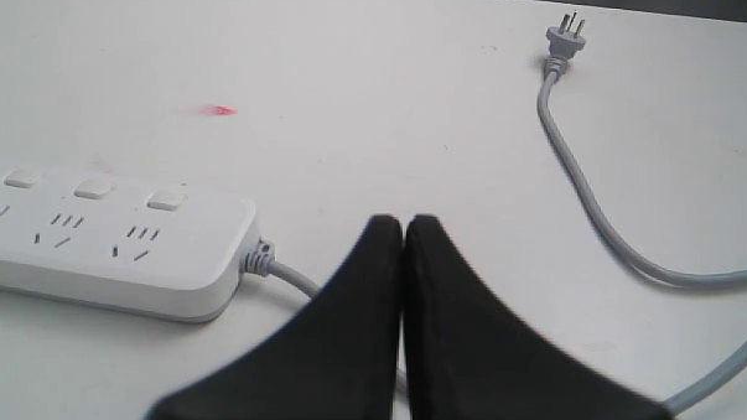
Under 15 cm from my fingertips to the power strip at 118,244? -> no
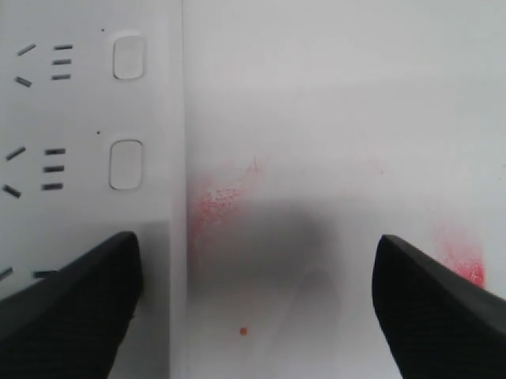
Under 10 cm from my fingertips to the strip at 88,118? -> yes
